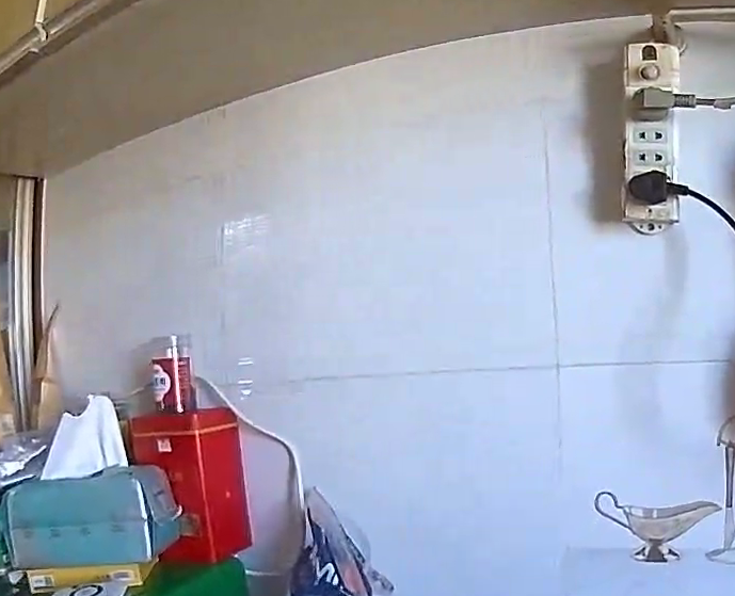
Q1. Please tell me the depth of the spot at (x=89, y=540) as seen from the camera. Reply in plain English.
A1. Depth: 0.673m.

Q2. How much farther away does the spot at (x=322, y=241) sit than the spot at (x=634, y=432)? Reply in plain English.
A2. The spot at (x=322, y=241) is 0.181m farther back.

Q3. What's the z-distance of the spot at (x=424, y=557) from the camera? Reply in plain English.
A3. It's about 0.716m away.

Q4. depth of the spot at (x=217, y=140)
Reply in plain English.
A4. The depth is 0.888m.

